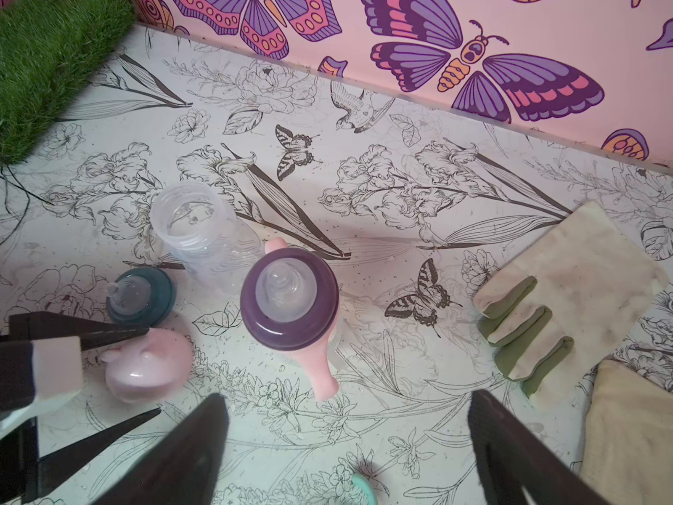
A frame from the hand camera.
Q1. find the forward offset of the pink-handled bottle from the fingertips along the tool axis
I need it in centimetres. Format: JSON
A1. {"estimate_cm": 8.5}

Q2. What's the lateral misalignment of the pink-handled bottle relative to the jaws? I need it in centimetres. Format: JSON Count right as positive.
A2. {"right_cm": -3.8}

